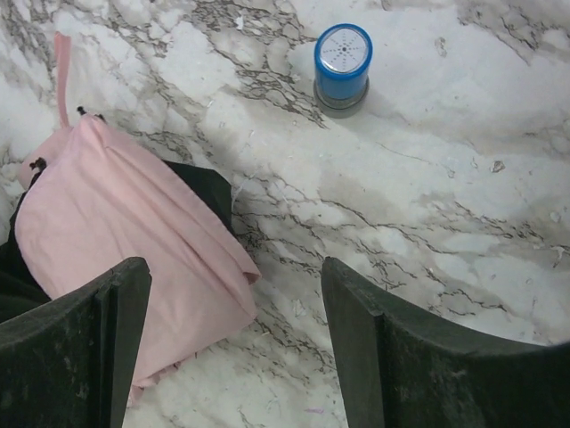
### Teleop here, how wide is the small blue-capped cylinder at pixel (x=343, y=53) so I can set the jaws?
around 2.5 centimeters

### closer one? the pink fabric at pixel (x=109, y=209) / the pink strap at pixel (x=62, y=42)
the pink fabric

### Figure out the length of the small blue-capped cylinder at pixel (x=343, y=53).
around 3.7 centimeters

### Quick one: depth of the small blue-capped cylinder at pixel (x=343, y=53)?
around 18.2 centimeters

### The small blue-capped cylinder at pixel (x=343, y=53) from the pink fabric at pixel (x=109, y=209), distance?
around 13.7 centimeters

